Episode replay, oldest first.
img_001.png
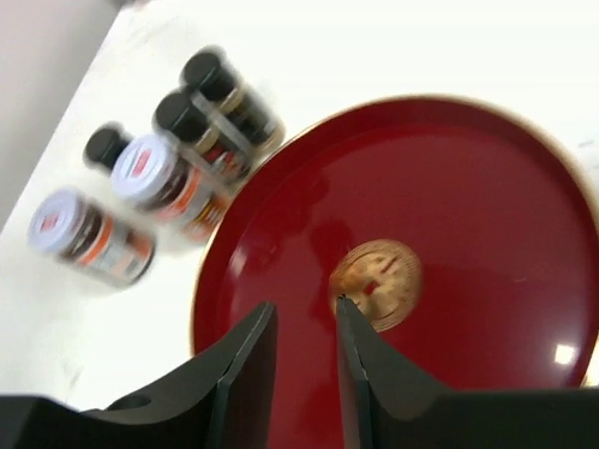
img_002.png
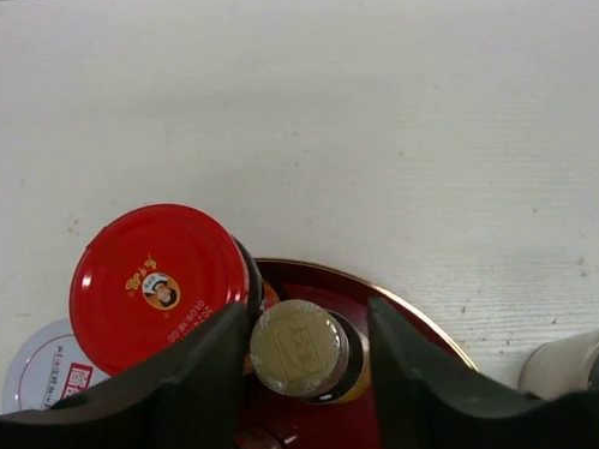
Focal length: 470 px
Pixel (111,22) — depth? 399 millimetres
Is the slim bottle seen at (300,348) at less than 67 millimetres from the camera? no
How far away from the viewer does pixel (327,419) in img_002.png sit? 270 millimetres
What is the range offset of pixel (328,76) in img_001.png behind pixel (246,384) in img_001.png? 374 millimetres
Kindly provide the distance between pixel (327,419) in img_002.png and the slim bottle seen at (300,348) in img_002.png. 153 millimetres
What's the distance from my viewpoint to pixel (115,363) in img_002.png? 162 millimetres
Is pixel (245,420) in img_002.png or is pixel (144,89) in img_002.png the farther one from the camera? pixel (144,89) in img_002.png
